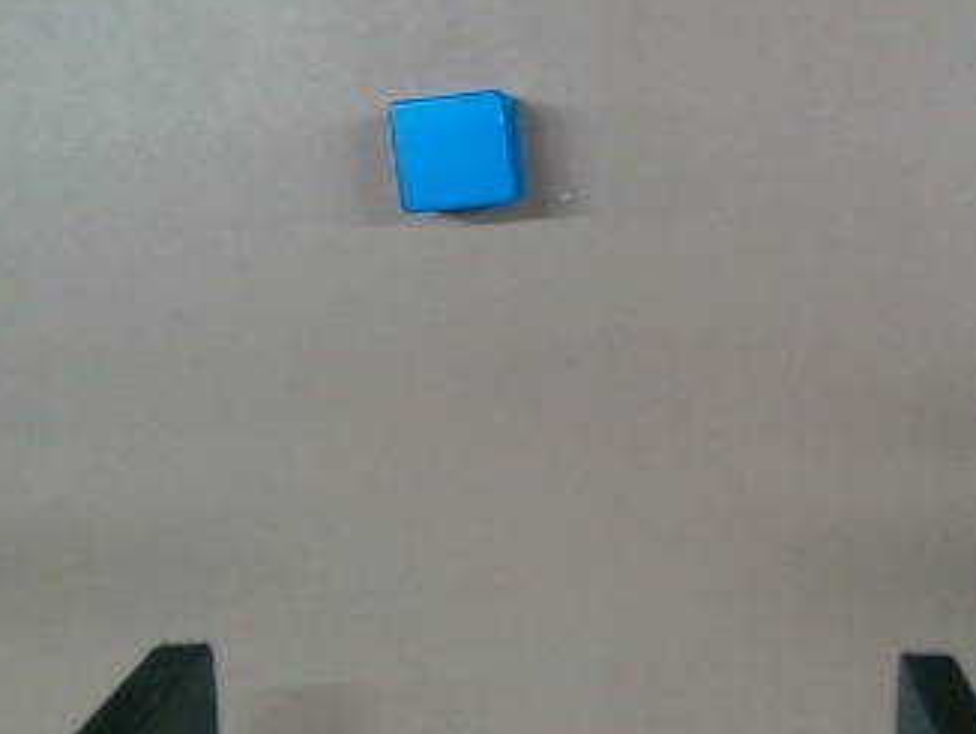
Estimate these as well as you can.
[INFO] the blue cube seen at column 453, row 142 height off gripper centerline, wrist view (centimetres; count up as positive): 7.0
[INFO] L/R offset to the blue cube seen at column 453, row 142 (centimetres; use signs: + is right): -6.9
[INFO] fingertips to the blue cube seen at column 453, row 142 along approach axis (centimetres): 35.4
